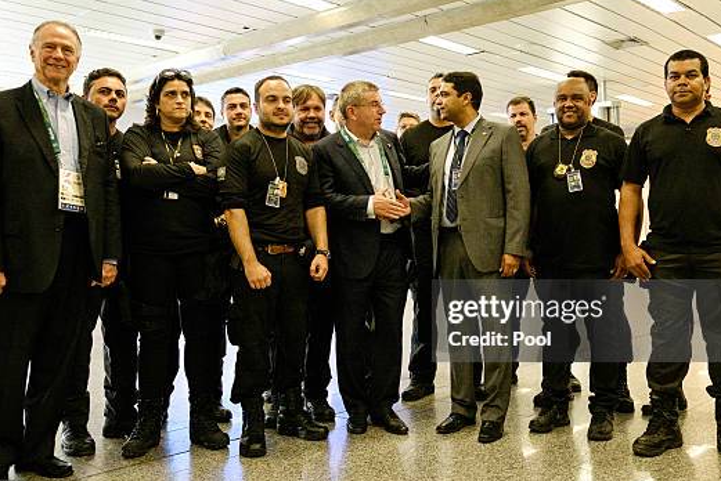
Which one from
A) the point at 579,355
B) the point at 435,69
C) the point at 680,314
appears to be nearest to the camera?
the point at 680,314

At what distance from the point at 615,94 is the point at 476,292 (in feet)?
35.4

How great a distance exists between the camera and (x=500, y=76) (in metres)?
11.3

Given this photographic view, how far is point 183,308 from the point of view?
3134 millimetres

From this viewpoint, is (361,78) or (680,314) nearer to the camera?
(680,314)

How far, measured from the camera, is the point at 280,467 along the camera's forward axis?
2862 millimetres

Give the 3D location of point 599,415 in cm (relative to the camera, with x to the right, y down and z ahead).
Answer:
(109, 80, 328)

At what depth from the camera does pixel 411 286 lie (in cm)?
436

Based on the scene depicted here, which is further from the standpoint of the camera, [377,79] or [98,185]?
[377,79]

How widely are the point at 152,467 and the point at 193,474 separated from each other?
198 millimetres

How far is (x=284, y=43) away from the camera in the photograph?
28.0 ft

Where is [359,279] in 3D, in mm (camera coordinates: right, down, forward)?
(-7, 184, 3356)

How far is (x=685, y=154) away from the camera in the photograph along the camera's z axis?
299cm

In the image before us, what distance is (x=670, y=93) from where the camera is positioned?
3.04 meters

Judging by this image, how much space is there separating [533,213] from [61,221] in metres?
2.15

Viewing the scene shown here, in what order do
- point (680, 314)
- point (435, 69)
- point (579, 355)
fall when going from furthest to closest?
1. point (435, 69)
2. point (579, 355)
3. point (680, 314)

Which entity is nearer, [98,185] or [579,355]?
[98,185]

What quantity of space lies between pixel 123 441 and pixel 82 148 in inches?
53.4

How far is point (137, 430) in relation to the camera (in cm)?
306

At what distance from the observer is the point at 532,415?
3663mm

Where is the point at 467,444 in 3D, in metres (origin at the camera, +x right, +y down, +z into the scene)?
(0.47, 0.90, 3.17)

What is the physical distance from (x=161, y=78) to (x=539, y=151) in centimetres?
182

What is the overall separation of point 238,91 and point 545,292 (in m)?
2.08
